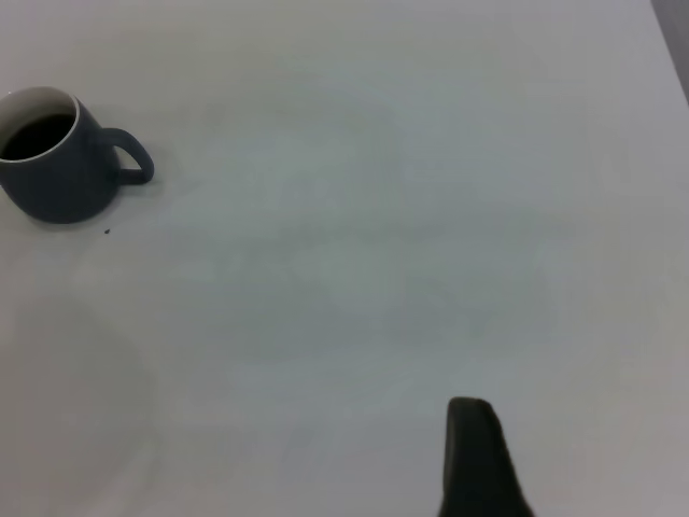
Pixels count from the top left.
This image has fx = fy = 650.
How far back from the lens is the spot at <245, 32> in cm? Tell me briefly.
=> The spot at <245, 32> sits about 64.3 centimetres away.
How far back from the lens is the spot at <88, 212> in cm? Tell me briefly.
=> The spot at <88, 212> sits about 54.1 centimetres away.
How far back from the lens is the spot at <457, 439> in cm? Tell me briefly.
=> The spot at <457, 439> sits about 10.6 centimetres away.
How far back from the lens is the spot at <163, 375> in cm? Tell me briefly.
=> The spot at <163, 375> sits about 48.6 centimetres away.
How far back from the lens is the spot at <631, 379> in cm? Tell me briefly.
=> The spot at <631, 379> sits about 47.2 centimetres away.
